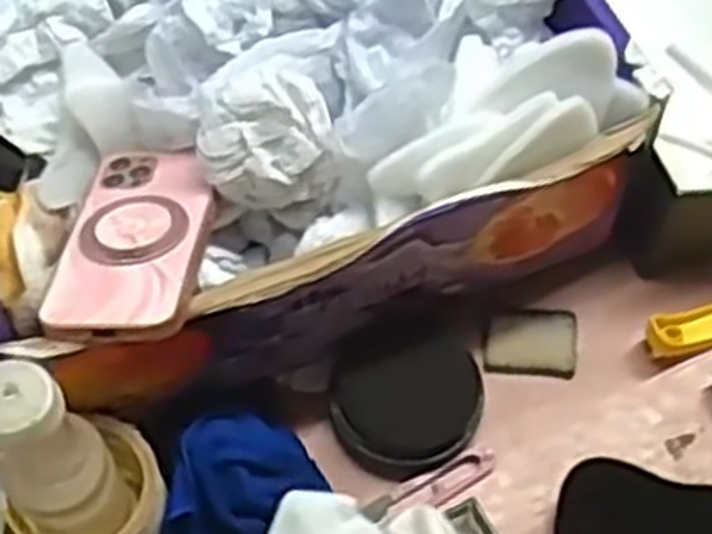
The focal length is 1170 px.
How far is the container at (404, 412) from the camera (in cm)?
72.2
